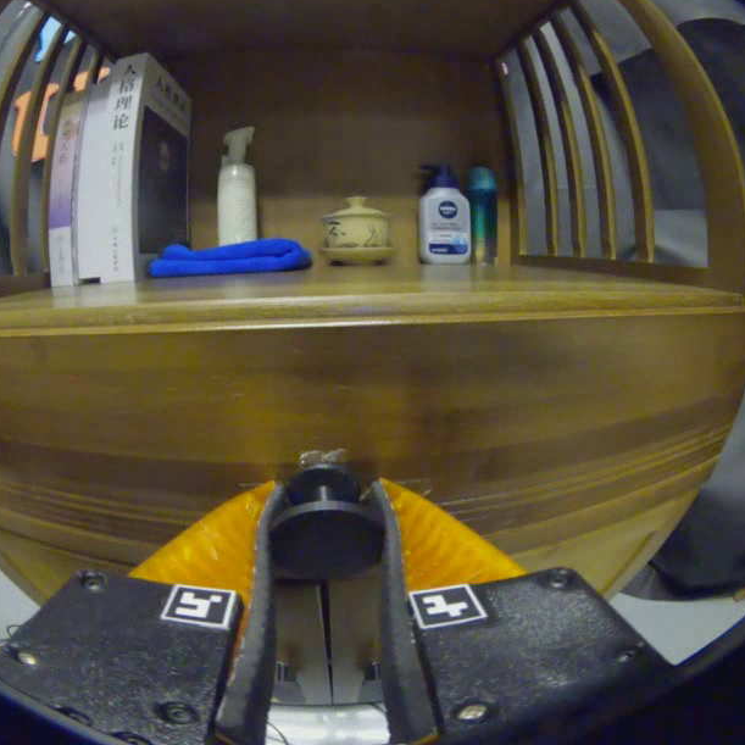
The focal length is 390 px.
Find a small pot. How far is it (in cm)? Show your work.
Location: (357, 223)
Edges: (323, 222), (388, 222)
Size in the image = 388 - 323 = 65 px
Physical size ≈ 7.6 cm
Distance = focal length · physical size / size in the image = 390 · 7.6 / 65 = 45.6 cm
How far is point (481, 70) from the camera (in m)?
0.455
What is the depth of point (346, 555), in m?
0.101
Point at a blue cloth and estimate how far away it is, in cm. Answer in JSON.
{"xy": [271, 254], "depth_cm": 39.2}
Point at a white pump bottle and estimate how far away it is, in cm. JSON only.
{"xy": [239, 189], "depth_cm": 44.4}
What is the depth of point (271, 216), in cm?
51.6
